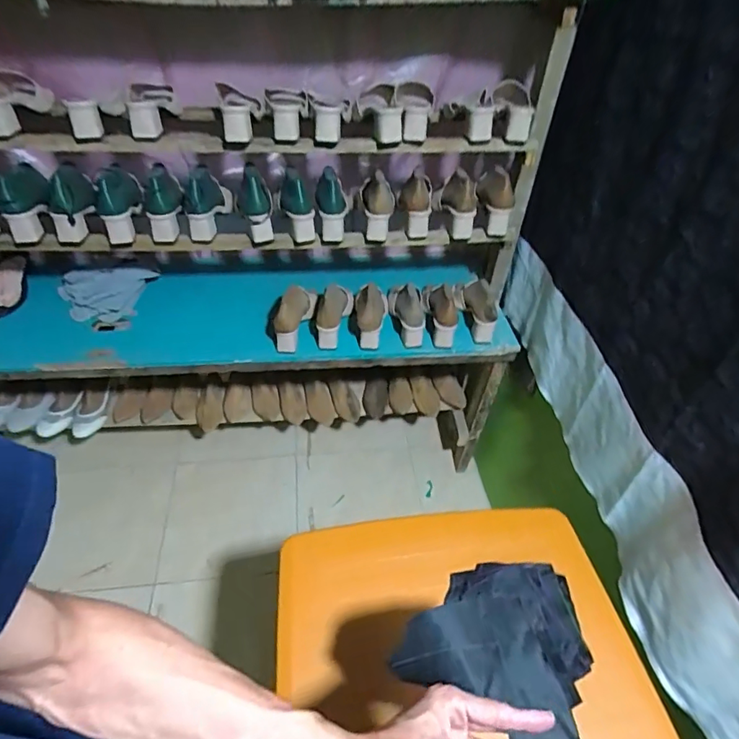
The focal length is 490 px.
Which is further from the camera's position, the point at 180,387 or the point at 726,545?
the point at 180,387

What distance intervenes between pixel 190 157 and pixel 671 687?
4.374 feet

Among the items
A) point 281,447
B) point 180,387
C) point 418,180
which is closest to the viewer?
point 418,180

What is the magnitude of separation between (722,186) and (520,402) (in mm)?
929

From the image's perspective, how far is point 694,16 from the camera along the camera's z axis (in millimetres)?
701

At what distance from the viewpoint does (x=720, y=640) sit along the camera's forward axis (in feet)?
2.06

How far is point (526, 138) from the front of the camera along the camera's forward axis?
104.1cm

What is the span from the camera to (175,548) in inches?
59.92

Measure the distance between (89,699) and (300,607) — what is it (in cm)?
35.8

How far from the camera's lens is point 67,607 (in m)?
0.34

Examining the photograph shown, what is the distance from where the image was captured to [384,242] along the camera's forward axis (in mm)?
1121

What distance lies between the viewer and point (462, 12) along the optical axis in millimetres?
1026

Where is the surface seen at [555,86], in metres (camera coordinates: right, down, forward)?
(0.398, -0.606, 1.040)

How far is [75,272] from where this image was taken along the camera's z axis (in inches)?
50.89

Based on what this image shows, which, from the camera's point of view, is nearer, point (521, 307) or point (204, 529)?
point (521, 307)

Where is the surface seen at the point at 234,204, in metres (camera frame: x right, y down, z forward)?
(-0.319, -0.391, 1.150)

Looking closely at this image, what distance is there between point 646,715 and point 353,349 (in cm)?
86.5

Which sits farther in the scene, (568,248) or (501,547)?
(568,248)

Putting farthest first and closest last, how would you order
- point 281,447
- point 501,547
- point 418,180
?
point 281,447 > point 418,180 > point 501,547

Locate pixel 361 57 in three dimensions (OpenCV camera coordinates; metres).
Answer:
(-0.019, -0.692, 1.079)

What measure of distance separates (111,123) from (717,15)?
3.451ft

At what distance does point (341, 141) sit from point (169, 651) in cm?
94.3

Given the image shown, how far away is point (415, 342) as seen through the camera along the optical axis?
1.22 metres
